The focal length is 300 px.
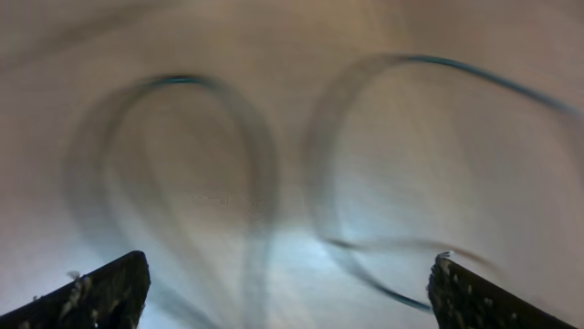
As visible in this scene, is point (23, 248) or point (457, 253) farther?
point (457, 253)

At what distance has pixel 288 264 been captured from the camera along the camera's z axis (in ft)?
0.720

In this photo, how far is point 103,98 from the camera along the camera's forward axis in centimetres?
19.7

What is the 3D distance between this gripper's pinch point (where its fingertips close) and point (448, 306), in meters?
0.048

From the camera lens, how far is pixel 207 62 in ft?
0.682

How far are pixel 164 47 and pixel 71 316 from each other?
0.185 meters

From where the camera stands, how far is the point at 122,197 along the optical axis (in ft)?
0.656

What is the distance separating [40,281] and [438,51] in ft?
1.088

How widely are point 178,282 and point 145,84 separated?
0.139 metres

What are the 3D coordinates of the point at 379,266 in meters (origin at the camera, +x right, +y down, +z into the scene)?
(0.068, 0.079, 0.232)

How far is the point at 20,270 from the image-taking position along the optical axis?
190mm

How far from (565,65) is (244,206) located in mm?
303

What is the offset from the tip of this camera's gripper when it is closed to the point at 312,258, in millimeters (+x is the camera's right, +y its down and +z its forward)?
(16, 36, 127)

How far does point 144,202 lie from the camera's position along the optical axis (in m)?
0.202

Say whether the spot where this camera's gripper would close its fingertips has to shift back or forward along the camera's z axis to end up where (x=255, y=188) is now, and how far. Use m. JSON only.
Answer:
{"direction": "forward", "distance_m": 0.120}

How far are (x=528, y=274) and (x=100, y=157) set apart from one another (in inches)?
13.93

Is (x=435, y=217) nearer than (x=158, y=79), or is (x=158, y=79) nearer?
(x=158, y=79)

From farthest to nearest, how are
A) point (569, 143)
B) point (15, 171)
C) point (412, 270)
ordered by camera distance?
point (569, 143), point (412, 270), point (15, 171)

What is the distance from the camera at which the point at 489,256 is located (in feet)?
0.815

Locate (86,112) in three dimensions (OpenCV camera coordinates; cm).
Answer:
(-13.8, -3.5, 19.5)

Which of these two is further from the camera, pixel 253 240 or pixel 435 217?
pixel 435 217

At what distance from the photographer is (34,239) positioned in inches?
7.54

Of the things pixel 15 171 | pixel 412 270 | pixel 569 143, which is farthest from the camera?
pixel 569 143

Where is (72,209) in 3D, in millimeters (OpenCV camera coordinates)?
(-146, 29, 195)

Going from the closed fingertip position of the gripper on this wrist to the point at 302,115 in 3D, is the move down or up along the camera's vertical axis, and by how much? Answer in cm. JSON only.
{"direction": "up", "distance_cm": 7.0}

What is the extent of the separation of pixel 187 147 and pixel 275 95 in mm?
72

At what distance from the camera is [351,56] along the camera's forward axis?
22.5 cm
